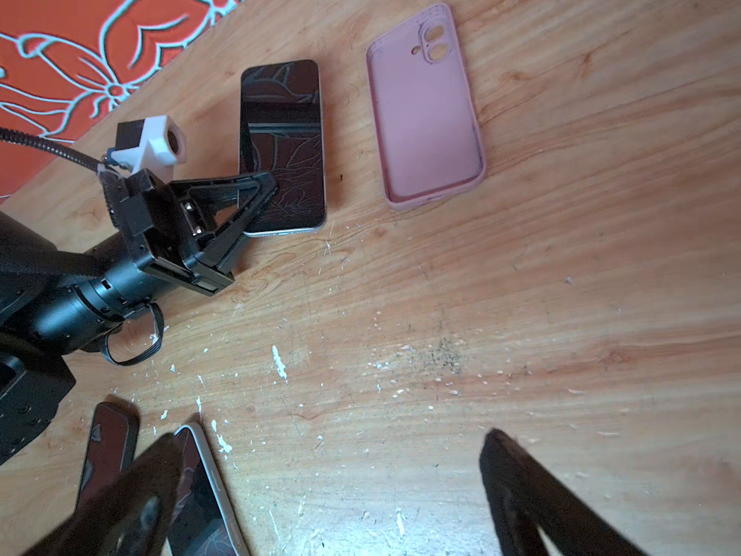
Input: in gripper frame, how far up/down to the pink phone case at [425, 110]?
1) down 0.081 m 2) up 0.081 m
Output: 2)
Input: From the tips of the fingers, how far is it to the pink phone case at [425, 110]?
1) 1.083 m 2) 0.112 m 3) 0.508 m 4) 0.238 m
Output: 4)
